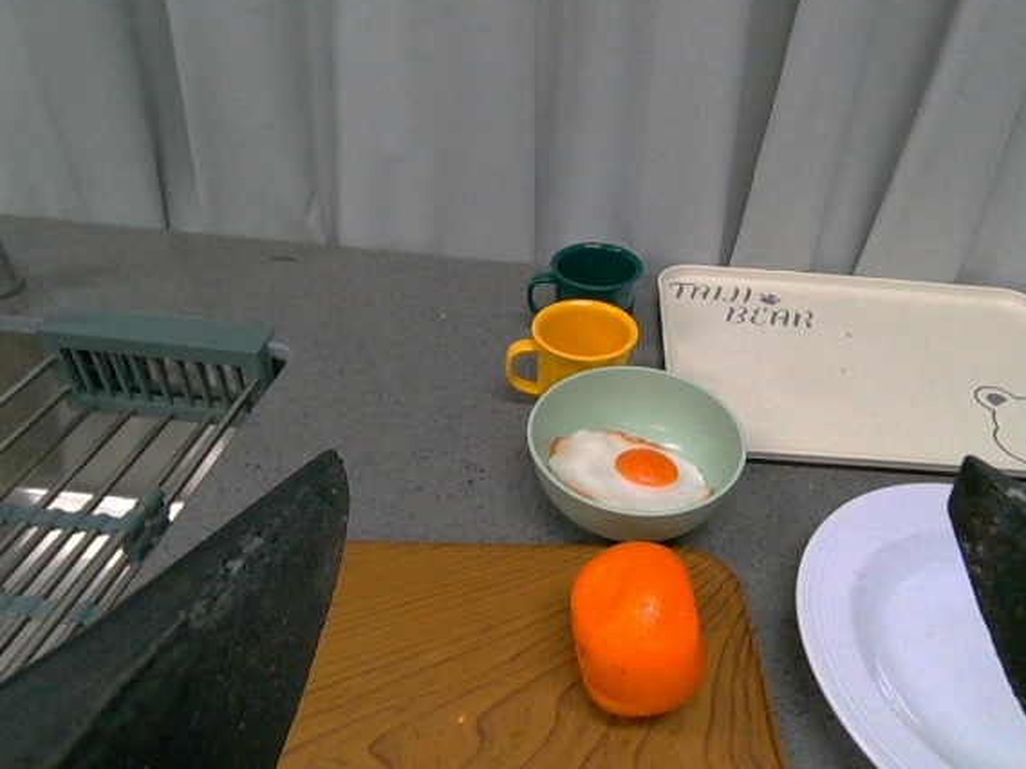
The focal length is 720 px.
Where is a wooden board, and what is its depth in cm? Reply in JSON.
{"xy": [454, 663], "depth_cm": 35.2}
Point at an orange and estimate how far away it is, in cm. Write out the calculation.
Location: (636, 627)
Opposite edges: (624, 543), (648, 717)
Size in the image = sqrt((648 - 624)^2 + (717 - 543)^2) = 176 px
Physical size ≈ 7.4 cm
Depth = focal length * physical size / size in the image = 720 * 7.4 / 176 = 30.3 cm
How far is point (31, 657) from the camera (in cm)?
39.6
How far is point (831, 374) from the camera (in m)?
0.599
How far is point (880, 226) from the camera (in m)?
0.683
